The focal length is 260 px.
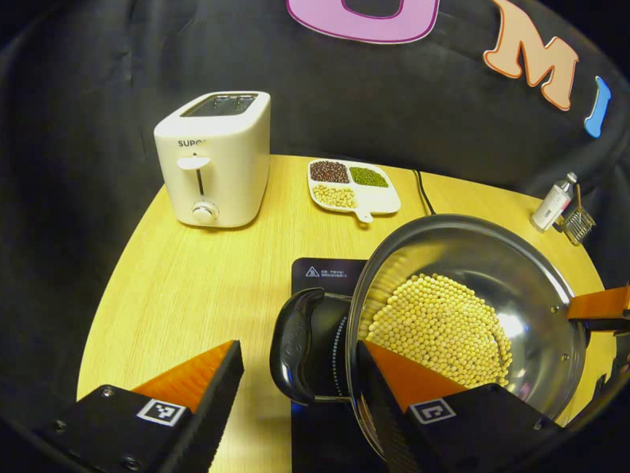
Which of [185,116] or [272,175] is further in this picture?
[272,175]

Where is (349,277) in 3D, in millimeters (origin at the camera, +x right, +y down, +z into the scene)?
(33, 45, 240)

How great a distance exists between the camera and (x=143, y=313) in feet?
0.70

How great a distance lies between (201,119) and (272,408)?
13.23 inches

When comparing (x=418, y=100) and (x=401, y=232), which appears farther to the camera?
(x=418, y=100)

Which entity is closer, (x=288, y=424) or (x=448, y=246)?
(x=288, y=424)

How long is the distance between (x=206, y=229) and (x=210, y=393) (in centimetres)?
26.8

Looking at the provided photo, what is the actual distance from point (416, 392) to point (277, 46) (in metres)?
0.50

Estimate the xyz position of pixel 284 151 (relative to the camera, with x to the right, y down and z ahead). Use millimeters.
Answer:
(-60, -200, 495)

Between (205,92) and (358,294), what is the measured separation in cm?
46.7

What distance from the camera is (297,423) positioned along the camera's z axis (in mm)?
154

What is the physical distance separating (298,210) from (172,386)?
0.31 m

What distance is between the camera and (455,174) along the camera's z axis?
542 mm

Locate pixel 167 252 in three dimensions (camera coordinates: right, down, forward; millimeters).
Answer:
(-181, 22, 276)

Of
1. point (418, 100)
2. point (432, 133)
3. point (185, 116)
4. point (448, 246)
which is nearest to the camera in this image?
point (448, 246)

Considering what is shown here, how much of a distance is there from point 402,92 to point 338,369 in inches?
19.06

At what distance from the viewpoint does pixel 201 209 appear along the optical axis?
279mm

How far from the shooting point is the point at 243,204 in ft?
0.97

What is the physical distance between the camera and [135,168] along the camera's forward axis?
0.41m

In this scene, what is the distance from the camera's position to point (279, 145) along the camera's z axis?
483mm

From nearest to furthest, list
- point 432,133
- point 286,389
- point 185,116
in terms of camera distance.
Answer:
point 286,389 < point 185,116 < point 432,133

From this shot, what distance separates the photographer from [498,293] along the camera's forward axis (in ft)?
0.72

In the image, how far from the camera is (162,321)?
21.5 cm
